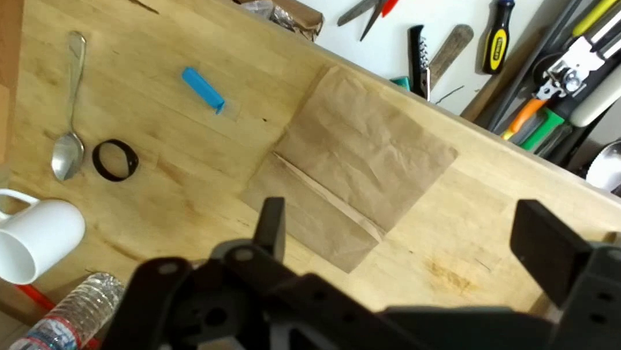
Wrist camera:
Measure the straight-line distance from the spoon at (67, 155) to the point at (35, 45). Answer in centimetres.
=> 13.6 centimetres
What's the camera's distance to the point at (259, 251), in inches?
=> 4.6 inches
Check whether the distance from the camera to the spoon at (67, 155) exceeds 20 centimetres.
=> yes
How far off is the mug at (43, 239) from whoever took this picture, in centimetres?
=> 53.6 centimetres
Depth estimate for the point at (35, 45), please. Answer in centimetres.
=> 50.9 centimetres
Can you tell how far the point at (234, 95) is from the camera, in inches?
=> 18.7 inches
